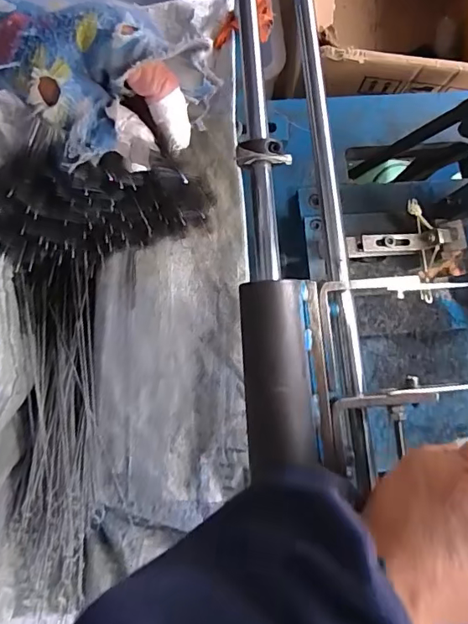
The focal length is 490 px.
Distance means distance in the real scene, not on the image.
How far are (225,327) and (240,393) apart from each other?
5.1 cm

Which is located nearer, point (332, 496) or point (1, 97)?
point (332, 496)

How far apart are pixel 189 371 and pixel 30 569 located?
167mm

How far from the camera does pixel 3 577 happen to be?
42.3cm

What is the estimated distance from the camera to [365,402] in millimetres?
318

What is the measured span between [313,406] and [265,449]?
0.036 metres

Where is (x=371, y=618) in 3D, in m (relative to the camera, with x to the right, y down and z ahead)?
(0.056, 0.110, 0.239)

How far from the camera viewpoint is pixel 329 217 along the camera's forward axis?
34.0 centimetres

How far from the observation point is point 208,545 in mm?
307

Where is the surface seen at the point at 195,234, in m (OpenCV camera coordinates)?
(-0.033, -0.075, 0.425)

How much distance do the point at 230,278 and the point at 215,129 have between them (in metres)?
0.136

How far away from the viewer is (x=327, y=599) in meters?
0.249

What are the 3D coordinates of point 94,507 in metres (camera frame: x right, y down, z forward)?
(-0.100, 0.126, 0.427)

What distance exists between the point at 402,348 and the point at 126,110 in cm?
31.5

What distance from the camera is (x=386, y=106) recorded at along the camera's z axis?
1.439 feet

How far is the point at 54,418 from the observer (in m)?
0.431

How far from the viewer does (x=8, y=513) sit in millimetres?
432

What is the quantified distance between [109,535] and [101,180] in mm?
264

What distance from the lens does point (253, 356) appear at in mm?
315
